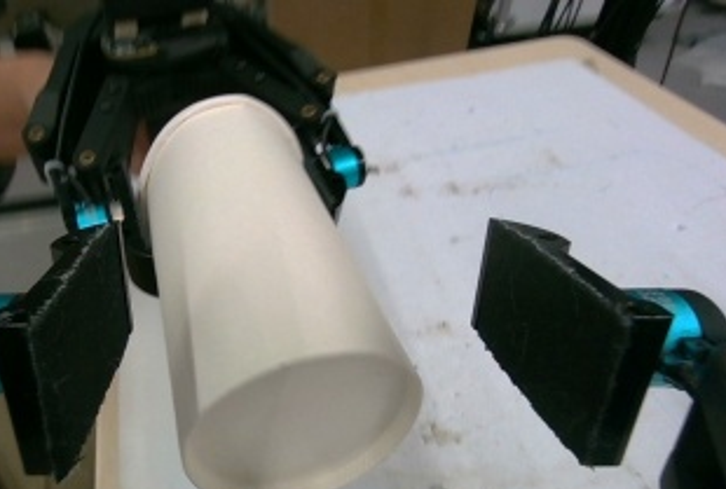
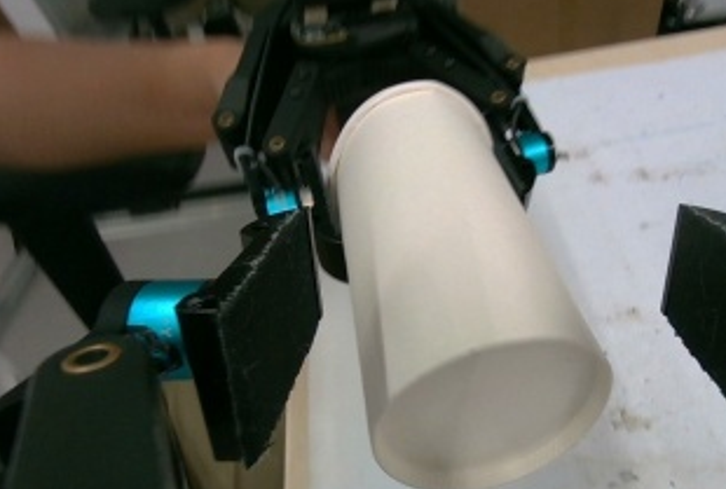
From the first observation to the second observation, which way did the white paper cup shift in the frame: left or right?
right
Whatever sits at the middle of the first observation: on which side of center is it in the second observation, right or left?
right
